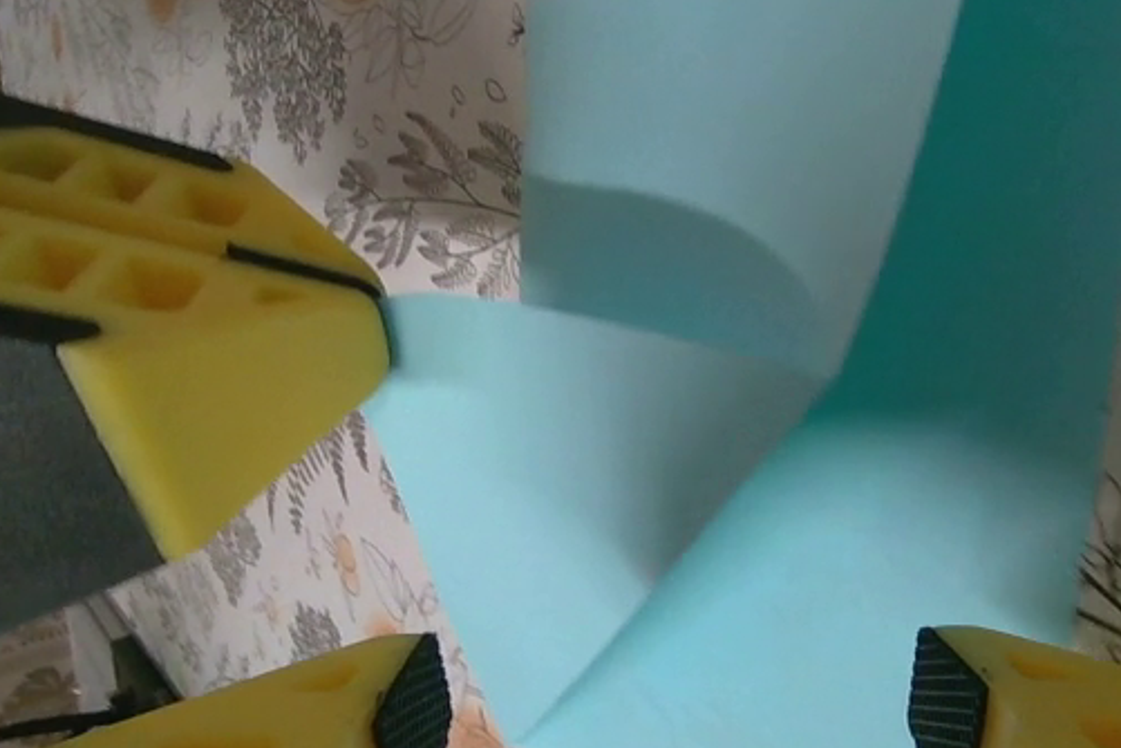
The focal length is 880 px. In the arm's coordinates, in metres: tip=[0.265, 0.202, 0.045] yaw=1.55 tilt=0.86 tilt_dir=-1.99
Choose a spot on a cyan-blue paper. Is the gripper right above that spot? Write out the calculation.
Cyan-blue paper: pixel (701, 493)
Going straight down, the gripper lands at: (866, 576)
Error right in the image ≈ -0.025 m
Error up in the image ≈ 0.007 m
Image right, in the arm's axes = (cos(yaw), sin(yaw)) = (cos(1.55), sin(1.55)) = (0.021, 1.000)
Image up, in the arm's axes = (-sin(yaw), cos(yaw)) = (-1.000, 0.021)
Move = error right · image right + error up · image up = -0.025 · (0.021, 1.000) + 0.007 · (-1.000, 0.021) = (-0.008, -0.025) m
New position = tip + move = (0.265, 0.202) + (-0.008, -0.025) = (0.257, 0.177) m
Distance to move = √((-0.008)² + (-0.025)²) = 0.026 m
Lined up (within 0.02 m)? 0.026 ≥ 0.02, so no
